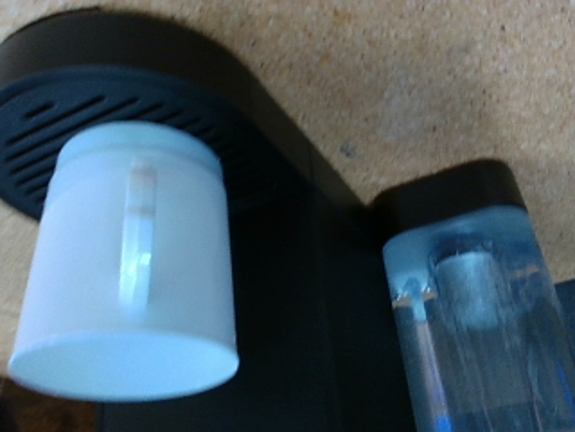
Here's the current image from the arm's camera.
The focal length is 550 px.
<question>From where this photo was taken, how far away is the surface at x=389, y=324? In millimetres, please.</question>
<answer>274 mm.</answer>
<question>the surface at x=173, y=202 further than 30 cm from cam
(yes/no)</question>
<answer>No.</answer>
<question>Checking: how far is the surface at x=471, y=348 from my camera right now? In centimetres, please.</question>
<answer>26 cm.</answer>
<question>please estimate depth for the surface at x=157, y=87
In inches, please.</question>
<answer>7 in.</answer>
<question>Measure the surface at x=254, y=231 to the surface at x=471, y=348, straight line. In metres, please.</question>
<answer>0.12 m.</answer>
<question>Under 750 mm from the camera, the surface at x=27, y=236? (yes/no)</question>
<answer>Yes.</answer>
